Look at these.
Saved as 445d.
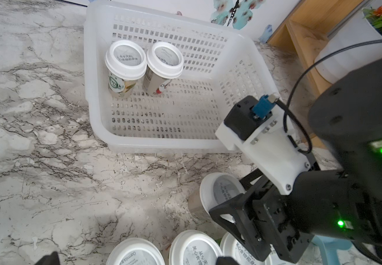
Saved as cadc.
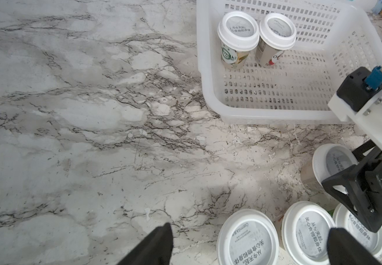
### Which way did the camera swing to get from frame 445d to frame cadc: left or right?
left

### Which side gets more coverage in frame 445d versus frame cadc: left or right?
right

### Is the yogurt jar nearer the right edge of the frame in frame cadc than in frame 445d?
yes

